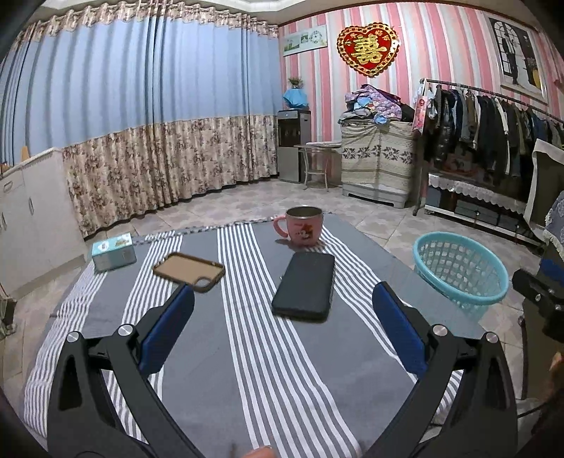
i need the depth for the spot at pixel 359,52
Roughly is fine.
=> Depth: 2.0 m.
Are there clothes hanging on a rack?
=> Yes, clothes are hanging on a rack at the right.
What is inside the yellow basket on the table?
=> The basket on the table is turquoise, not yellow, and it looks empty.
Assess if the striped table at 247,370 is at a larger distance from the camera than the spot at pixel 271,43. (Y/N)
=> N
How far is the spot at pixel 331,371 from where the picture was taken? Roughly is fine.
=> Its depth is about 0.2 m.
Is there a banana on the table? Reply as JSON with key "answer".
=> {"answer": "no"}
